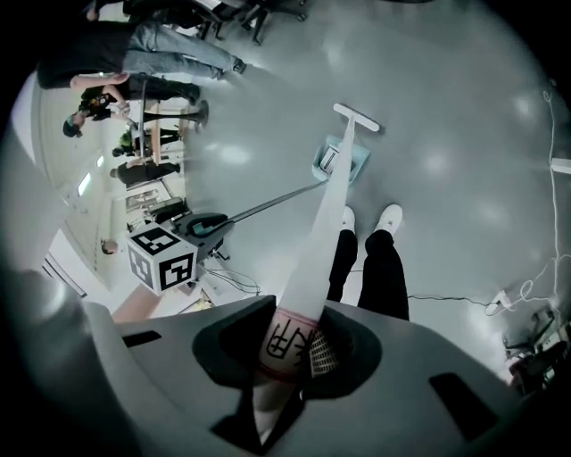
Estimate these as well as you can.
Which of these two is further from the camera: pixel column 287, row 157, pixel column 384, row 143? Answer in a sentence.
Pixel column 287, row 157 is the more distant one.
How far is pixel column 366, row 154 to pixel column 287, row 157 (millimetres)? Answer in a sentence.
The distance is about 488 millimeters.
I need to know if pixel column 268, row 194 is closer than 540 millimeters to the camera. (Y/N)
N
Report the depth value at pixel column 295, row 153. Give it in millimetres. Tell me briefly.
Roughly 795 millimeters from the viewpoint.
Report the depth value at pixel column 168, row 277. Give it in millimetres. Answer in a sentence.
That's 134 millimeters.
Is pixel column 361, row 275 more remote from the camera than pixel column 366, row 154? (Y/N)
Y
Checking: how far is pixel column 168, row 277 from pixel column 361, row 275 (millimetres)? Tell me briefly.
Just about 1005 millimeters.
